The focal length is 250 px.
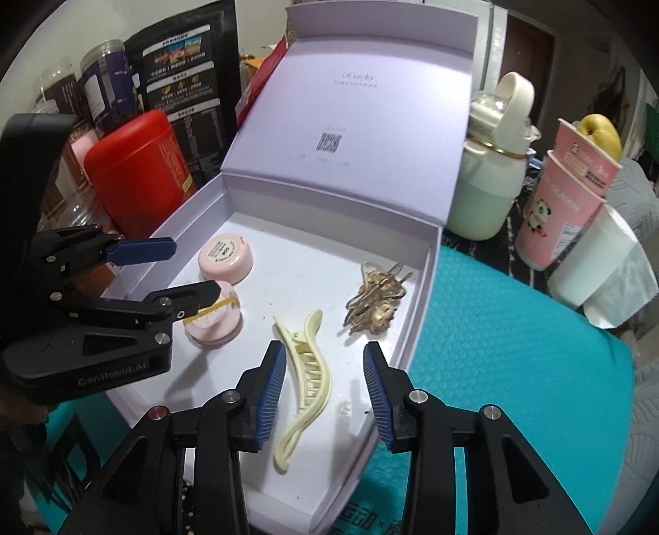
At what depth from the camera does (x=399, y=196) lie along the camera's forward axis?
18.1cm

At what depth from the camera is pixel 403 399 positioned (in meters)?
0.077

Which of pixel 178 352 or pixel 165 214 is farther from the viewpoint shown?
pixel 165 214

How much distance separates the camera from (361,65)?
0.626 feet

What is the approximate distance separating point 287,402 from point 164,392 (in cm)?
10.3

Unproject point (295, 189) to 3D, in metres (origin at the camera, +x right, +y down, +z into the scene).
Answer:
(-0.025, -0.080, 0.211)

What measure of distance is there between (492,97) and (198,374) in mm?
360

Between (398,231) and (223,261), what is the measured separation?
0.486ft

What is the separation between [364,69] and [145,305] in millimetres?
276

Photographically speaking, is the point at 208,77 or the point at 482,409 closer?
the point at 482,409

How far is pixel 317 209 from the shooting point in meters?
0.218

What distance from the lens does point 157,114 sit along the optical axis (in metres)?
0.159

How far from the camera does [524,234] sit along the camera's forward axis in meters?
0.232

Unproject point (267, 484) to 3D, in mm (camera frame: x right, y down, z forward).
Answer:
(-38, 135, 125)

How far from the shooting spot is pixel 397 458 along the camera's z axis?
13.4 centimetres

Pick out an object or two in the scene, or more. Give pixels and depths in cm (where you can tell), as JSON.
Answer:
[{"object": "pink round jar", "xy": [225, 257], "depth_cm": 20.7}, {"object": "cream hair clip", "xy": [305, 379], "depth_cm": 15.3}, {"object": "mint bottle", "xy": [486, 194], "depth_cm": 19.8}, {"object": "open lilac box", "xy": [416, 296]}, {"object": "paper roll", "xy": [597, 272]}, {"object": "red canister", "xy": [140, 169], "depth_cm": 16.5}]

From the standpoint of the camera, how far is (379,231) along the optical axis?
0.674 ft

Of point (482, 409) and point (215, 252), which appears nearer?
point (482, 409)
